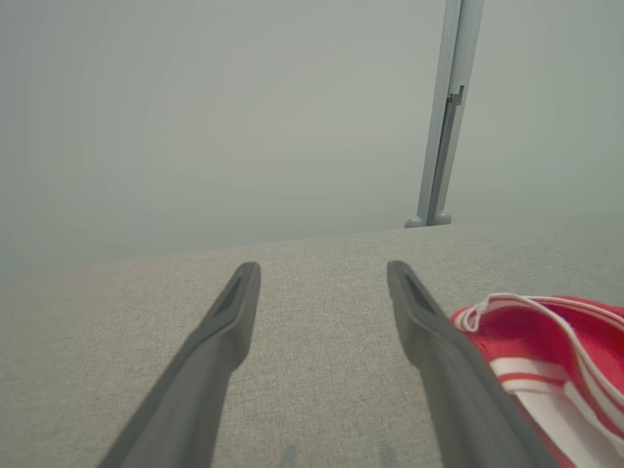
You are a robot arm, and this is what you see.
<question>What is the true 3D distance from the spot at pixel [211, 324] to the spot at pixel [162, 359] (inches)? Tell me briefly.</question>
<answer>About 6.6 inches apart.</answer>
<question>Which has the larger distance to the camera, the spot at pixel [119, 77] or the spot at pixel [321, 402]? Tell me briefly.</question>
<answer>The spot at pixel [119, 77] is more distant.</answer>
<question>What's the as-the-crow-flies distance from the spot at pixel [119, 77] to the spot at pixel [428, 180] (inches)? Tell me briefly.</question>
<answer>It's about 22.8 inches.</answer>
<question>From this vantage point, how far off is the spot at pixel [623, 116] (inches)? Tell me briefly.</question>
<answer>That's 25.9 inches.</answer>
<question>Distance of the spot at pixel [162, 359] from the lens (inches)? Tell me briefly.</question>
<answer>The depth is 8.4 inches.</answer>
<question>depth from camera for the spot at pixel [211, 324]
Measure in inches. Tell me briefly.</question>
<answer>The spot at pixel [211, 324] sits about 3.1 inches away.</answer>
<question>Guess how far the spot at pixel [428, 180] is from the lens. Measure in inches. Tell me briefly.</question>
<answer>It's 26.2 inches away.</answer>
